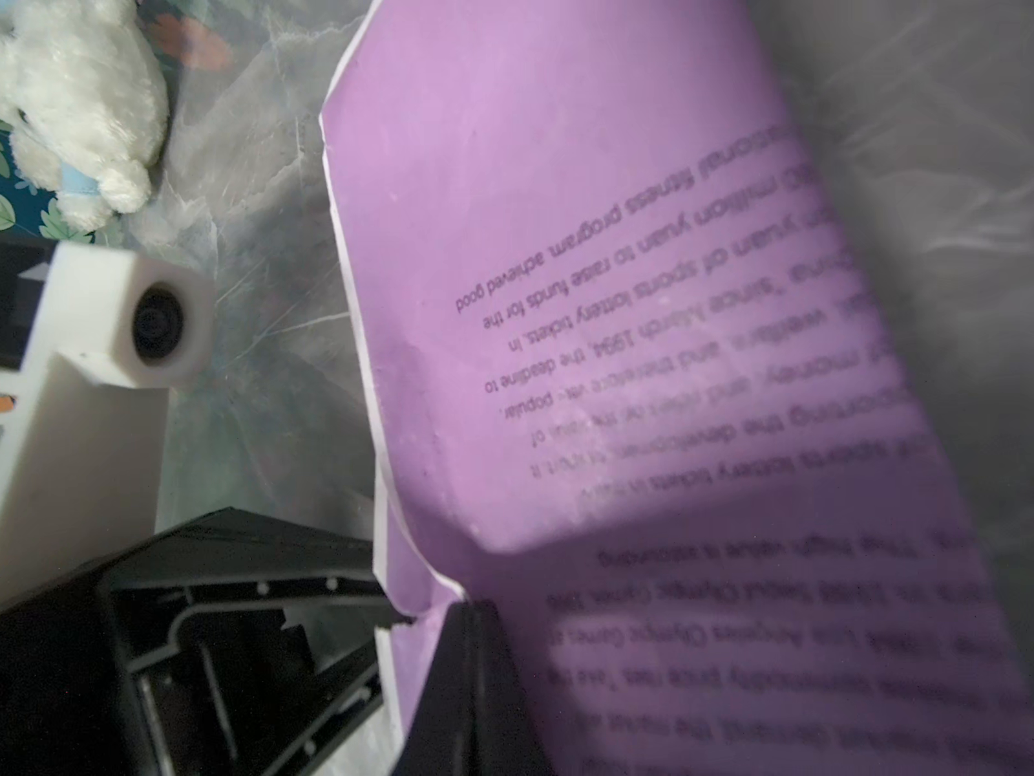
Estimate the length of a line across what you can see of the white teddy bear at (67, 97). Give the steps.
Actual size ≈ 11.6 cm
Edges: (4, 121), (157, 65)
Size in the image = √((157 − 4)² + (121 − 65)²) = 163 px
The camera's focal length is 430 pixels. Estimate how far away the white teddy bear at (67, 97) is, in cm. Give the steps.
Depth = focal length × actual size / size in the image = 430 × 11.6 / 163 = 30.6 cm
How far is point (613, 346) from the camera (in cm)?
8.2
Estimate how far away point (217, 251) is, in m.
0.259
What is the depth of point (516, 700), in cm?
6.7
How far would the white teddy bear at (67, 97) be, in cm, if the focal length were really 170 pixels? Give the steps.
Depth = focal length × actual size / size in the image = 170 × 11.6 / 163 = 12.1 cm
